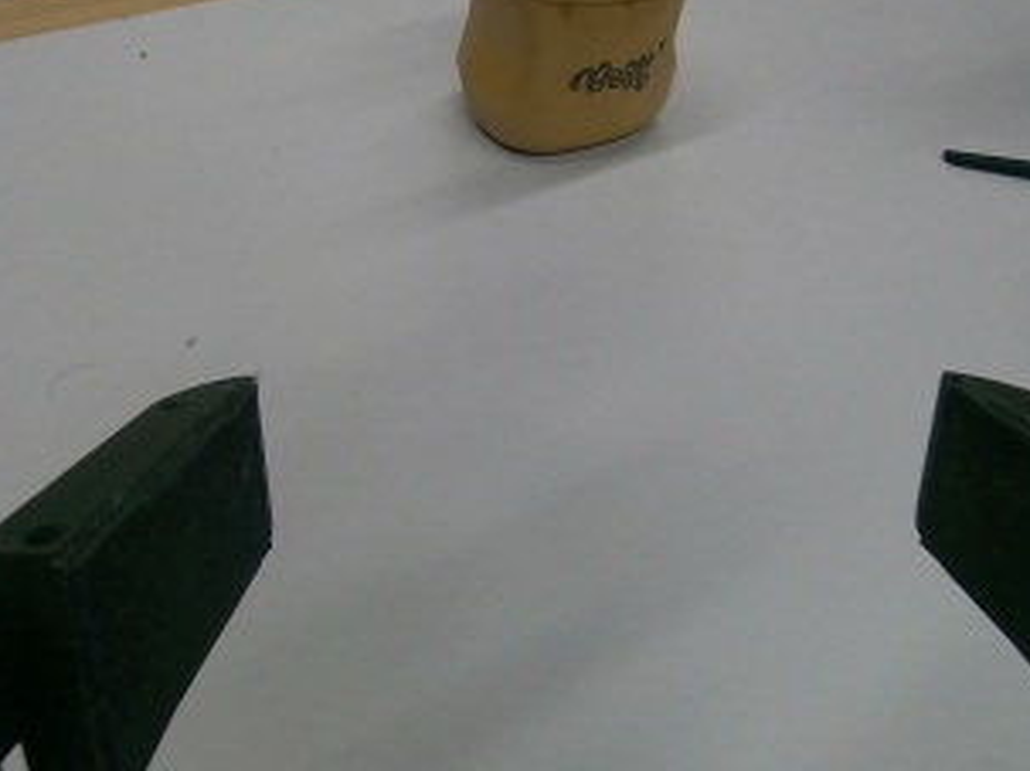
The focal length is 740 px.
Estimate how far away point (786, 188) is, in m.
0.280
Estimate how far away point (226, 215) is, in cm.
25.6
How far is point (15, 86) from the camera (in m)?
0.299
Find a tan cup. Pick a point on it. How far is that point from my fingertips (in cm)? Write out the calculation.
Where the fingertips would meet: pixel (580, 411), depth ≈ 11.4 cm
Tan cup: pixel (569, 39), depth ≈ 24.8 cm
Ahead = object depth − fingertip depth = 24.8 − 11.4 = 13.4 cm
Right of the fingertips ≈ 0.8 cm
Down from the fingertips ≈ -11.7 cm
Straight-line distance = √(ahead² + right² + down²) = √(13.4² + 0.8² + (-11.7)²) = 17.8 cm
